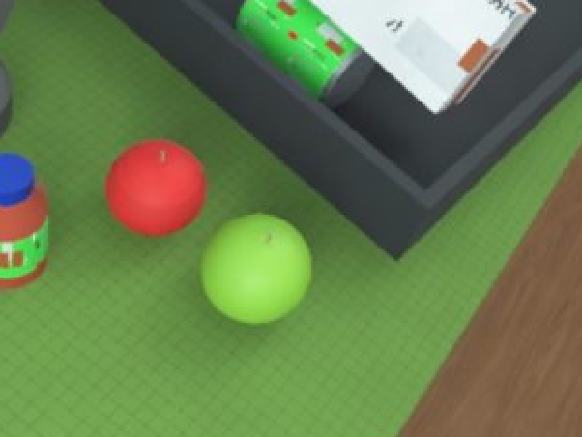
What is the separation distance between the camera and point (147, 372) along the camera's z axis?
56.2 centimetres

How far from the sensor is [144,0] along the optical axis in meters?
0.69

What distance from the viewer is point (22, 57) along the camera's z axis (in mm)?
687

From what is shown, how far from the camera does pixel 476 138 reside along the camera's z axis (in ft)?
2.46

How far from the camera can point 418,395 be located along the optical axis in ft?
1.95

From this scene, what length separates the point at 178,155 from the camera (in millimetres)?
587

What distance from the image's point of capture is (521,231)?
0.70m

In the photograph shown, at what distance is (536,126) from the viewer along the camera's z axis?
782 millimetres
